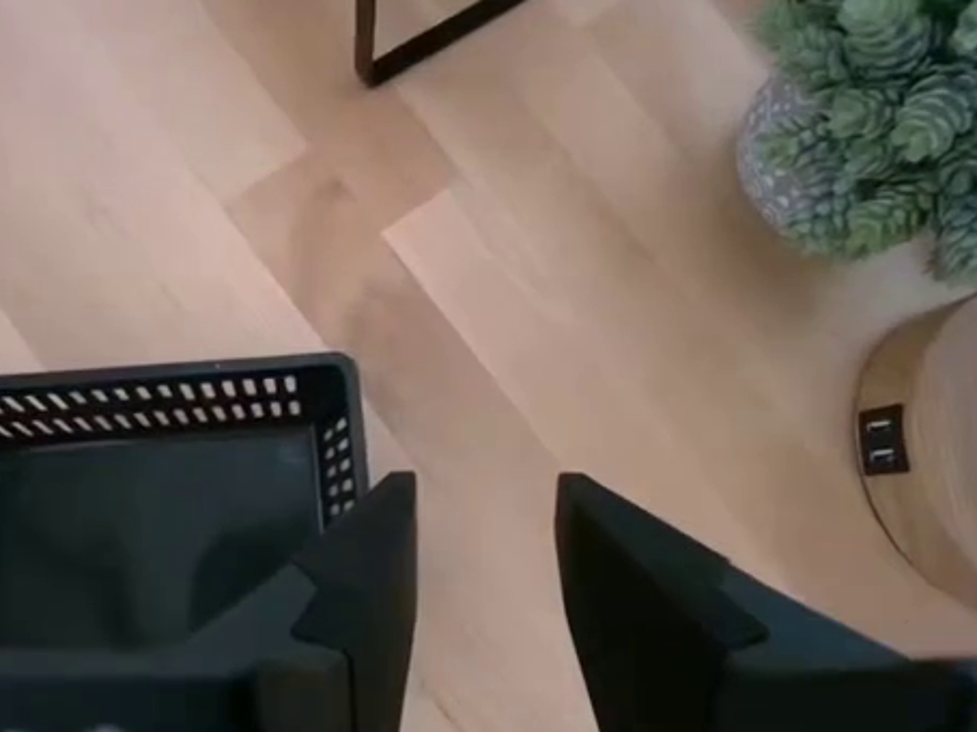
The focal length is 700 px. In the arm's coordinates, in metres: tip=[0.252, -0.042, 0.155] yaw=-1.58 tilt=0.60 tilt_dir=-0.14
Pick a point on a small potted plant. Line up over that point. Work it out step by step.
Small potted plant: pixel (930, 128)
Spot straight below the gripper: (413, 539)
Error right in the image ≈ 0.153 m
Error up in the image ≈ 0.122 m
Image right, in the arm's axes = (cos(yaw), sin(yaw)) = (cos(-1.58), sin(-1.58)) = (-0.009, -1.000)
Image up, in the arm's axes = (-sin(yaw), cos(yaw)) = (1.000, -0.009)
Move = error right × image right + error up × image up = 0.153 × (-0.009, -1.000) + 0.122 × (1.000, -0.009) = (0.121, -0.154) m
Target = tip + move = (0.252, -0.042) + (0.121, -0.154) = (0.373, -0.196) m
Length of the move = √(0.121² + (-0.154)²) = 0.196 m
Lined up to begin with (within 0.02 m)? 0.196 ≥ 0.02, so no
